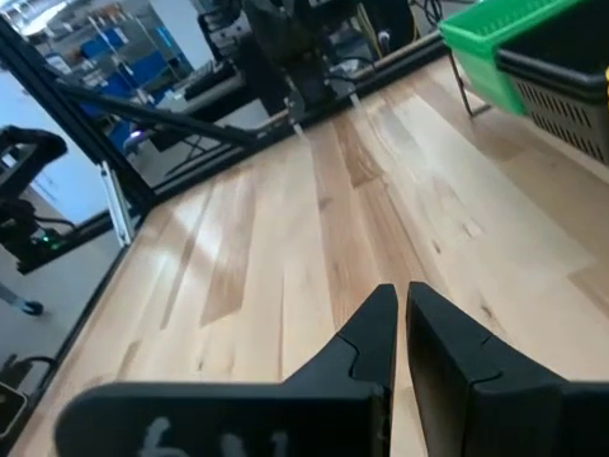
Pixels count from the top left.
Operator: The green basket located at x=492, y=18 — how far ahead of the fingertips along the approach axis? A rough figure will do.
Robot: Roughly 32 centimeters ahead of the tips.
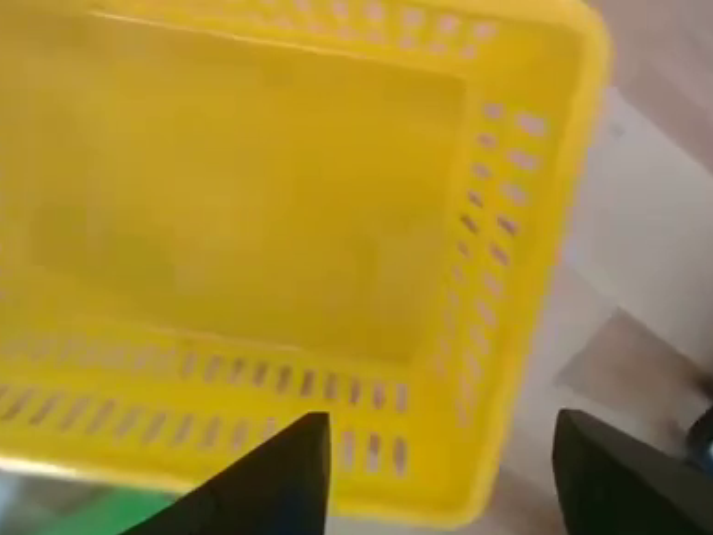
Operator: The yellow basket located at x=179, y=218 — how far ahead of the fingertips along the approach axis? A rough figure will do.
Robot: Roughly 8 centimeters ahead of the tips.
